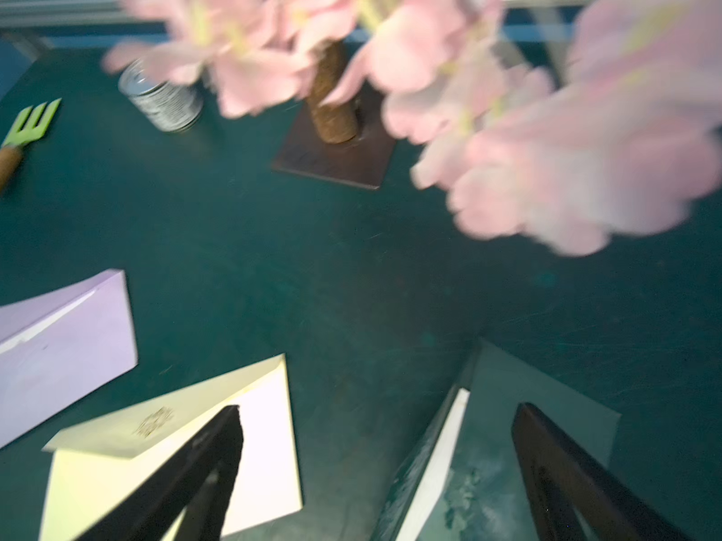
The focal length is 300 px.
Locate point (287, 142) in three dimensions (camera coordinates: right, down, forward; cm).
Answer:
(-9.5, -15.6, 39.1)

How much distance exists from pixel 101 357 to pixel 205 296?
116mm

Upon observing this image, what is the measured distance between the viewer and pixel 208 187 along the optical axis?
0.388 metres

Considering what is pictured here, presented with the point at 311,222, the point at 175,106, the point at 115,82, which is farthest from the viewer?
the point at 115,82

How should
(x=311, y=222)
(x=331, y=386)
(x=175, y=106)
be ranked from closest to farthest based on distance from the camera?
1. (x=331, y=386)
2. (x=311, y=222)
3. (x=175, y=106)

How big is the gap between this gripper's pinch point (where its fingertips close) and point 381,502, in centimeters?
18.4

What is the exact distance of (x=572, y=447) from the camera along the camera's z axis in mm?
76

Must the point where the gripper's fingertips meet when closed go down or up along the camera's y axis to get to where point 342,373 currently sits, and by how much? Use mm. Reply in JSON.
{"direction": "down", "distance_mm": 40}

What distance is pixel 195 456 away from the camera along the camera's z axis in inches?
3.09

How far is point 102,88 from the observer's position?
511 millimetres

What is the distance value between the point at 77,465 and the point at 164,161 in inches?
13.01

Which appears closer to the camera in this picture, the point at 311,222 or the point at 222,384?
the point at 222,384

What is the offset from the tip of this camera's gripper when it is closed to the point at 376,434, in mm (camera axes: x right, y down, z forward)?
(5, 79, 158)

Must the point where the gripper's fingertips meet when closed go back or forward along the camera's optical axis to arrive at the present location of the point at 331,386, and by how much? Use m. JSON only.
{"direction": "forward", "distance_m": 0.178}

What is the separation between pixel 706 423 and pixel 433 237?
243mm

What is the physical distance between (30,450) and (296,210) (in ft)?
1.070

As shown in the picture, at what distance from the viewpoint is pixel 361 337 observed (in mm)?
286

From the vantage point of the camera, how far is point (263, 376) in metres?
0.288

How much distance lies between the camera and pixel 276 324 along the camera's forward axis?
0.306 meters

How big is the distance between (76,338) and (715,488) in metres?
0.567

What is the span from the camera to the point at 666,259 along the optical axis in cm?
26.1

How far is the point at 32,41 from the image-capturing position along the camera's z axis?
556 millimetres

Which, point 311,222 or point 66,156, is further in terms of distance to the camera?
point 66,156

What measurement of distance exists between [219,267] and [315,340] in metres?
0.140

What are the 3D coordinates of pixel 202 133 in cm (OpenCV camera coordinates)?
(-22.3, -18.2, 42.8)

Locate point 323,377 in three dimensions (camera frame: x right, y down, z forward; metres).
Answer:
(-0.033, 0.089, 0.279)

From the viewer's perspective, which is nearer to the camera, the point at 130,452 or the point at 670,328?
the point at 670,328
